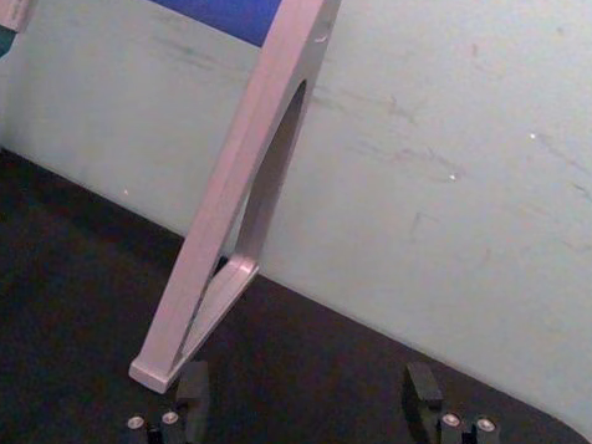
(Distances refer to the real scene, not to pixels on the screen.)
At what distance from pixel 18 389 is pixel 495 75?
370mm

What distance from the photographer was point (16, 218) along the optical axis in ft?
1.289

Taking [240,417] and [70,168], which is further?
[70,168]

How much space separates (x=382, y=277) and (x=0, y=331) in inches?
11.46

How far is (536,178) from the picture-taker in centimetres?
37.2

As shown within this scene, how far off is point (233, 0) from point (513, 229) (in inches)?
10.70

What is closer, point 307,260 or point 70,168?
point 307,260

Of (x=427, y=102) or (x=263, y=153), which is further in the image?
(x=427, y=102)

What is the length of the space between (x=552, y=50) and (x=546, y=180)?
9.4 cm

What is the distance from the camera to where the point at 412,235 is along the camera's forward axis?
412mm

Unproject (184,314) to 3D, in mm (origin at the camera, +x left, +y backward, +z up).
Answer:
(66, -286, -54)

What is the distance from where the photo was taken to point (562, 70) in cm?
34.5

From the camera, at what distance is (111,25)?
0.418 meters

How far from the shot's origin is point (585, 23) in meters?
0.332

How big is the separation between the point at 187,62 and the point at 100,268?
185 millimetres

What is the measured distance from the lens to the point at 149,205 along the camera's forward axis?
46.8 centimetres

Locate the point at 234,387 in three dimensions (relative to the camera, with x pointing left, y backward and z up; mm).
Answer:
(41, -323, -110)

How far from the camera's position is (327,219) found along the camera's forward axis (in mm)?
424

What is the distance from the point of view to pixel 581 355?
0.409 meters

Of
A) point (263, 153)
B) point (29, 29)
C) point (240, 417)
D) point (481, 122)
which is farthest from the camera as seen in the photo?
point (29, 29)

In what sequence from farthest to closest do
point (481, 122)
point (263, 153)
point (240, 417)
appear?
point (481, 122), point (240, 417), point (263, 153)

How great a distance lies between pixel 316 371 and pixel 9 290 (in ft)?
0.729

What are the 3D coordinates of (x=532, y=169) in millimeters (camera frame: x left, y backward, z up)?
(-178, -371, 39)
